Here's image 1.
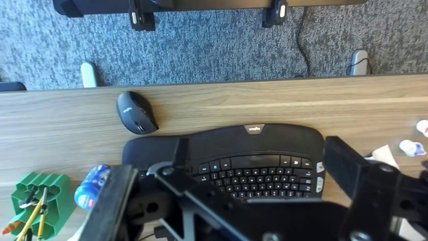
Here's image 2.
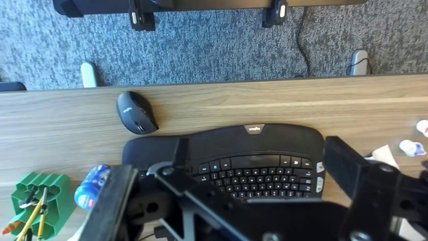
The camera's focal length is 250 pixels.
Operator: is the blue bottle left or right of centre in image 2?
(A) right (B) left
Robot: (B) left
